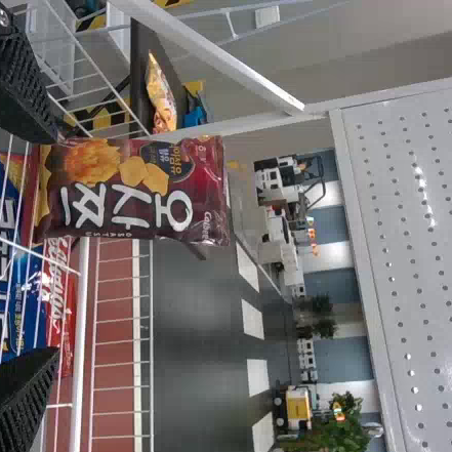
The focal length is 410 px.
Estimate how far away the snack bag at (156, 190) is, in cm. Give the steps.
True span: about 22.2 cm
Opposite edges: (39, 190), (222, 190)
Span in the image = 222 - 39 = 183 px
Distance = focal length * true span / span in the image = 410 * 22.2 / 183 = 49.7 cm
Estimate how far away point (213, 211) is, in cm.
51.6
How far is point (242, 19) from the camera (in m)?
2.03
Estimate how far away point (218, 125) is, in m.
0.55
